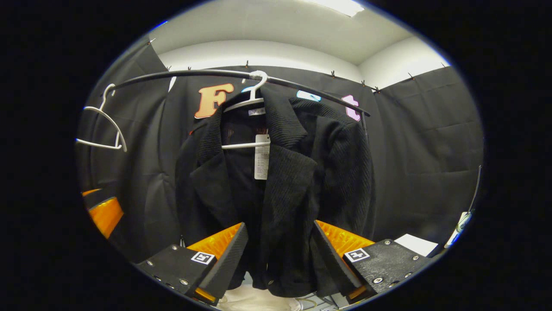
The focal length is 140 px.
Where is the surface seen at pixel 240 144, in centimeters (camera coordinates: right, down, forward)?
(-7.2, -3.3, 26.4)

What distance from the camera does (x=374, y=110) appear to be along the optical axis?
960mm

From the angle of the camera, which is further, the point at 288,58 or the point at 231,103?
the point at 288,58

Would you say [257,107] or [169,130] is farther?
[169,130]

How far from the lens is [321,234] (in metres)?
0.101

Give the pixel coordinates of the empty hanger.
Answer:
(103, 129)

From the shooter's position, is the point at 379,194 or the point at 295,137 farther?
the point at 379,194

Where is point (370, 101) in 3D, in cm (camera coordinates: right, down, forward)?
(86.8, -60.2, 96.4)

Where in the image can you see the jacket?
[280,182]

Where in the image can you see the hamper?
(250,302)

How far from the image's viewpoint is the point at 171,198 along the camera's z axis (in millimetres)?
803

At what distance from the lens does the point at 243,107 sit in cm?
26.8

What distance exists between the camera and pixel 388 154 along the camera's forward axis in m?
0.914

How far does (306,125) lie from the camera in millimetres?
235

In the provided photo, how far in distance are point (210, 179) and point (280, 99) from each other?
0.212m

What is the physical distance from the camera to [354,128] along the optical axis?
0.181 metres

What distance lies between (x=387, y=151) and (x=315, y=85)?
89.7 cm

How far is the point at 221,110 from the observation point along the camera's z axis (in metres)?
0.271

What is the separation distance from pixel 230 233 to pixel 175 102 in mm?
1206

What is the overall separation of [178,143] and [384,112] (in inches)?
70.11
